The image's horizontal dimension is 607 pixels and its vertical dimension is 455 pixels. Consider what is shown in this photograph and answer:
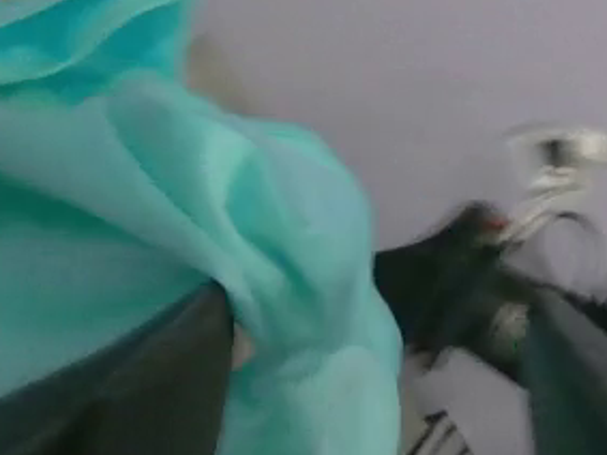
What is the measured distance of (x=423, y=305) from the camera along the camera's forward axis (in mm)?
444

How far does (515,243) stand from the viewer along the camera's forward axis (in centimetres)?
44.6

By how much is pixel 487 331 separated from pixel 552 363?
0.34 meters

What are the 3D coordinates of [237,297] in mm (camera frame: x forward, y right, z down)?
(146, -11, 12)

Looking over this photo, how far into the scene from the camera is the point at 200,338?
0.13m

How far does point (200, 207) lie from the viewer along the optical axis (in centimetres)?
14.3

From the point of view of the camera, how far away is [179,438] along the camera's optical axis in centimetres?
11.9

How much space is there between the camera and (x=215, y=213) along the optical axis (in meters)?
0.14

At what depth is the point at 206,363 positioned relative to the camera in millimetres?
134

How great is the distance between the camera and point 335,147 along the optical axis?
0.88 metres

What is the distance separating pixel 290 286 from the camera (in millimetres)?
153

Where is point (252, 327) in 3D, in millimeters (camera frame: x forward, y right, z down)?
(151, -9, 18)

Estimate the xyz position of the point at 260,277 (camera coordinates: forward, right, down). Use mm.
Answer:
(148, -7, 9)
